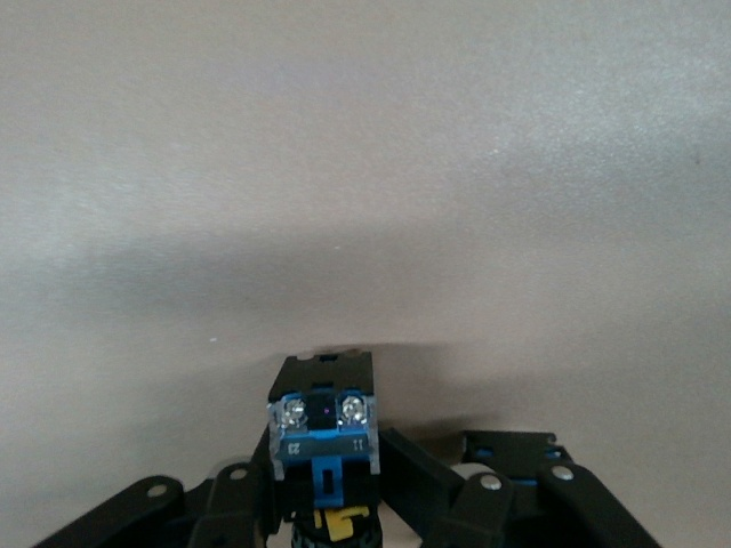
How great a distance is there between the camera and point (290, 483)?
111mm

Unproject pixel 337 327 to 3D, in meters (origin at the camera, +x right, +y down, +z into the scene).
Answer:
(-0.011, 0.018, 0.155)

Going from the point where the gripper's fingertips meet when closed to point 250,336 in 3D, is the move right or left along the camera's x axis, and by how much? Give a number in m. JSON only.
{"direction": "left", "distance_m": 0.031}

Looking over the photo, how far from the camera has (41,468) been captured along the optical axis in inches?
6.87

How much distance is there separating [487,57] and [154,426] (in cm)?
17.5

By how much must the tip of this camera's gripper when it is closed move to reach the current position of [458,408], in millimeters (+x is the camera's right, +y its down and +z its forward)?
(43, -13, -8)

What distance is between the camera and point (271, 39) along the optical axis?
0.463ft

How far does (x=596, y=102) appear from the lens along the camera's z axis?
0.136 metres

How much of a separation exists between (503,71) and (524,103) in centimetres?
1.2

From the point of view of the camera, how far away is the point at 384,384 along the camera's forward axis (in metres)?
0.156

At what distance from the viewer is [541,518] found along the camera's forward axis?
0.096 m

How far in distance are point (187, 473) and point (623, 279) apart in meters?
0.173

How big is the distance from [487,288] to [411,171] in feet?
0.151

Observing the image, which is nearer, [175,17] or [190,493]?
[190,493]

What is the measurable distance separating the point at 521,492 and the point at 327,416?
51mm

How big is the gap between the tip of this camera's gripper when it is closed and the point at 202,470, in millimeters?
55

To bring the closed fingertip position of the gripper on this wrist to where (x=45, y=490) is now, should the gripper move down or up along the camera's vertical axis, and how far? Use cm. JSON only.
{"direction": "down", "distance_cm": 2.6}

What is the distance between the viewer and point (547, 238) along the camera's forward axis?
14.4cm

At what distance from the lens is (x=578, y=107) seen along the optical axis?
13.6cm

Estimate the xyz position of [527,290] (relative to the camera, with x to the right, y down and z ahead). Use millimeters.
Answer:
(53, 5, 147)

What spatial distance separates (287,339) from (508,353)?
0.253ft

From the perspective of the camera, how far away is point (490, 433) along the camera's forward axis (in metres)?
0.153

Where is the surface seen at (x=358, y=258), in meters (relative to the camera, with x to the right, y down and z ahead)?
(-0.003, -0.006, 0.150)

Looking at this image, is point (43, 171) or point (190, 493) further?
point (43, 171)
